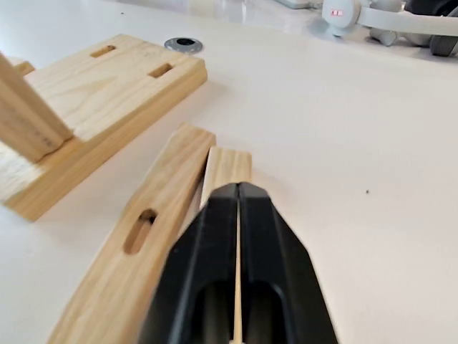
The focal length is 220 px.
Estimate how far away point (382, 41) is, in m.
0.386
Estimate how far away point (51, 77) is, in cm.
21.9
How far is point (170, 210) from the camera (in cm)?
14.1
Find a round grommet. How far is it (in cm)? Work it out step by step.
Location: (183, 44)
Endpoints: (165, 42), (202, 47)
Size in pixels = √((202 − 165)² + (47 − 42)²) = 37 px
True size ≈ 5.7 cm
Depth = focal length × true size ÷ size in pixels = 220 × 5.7 ÷ 37 = 33.9 cm
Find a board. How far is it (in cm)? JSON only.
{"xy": [110, 89], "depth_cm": 21.1}
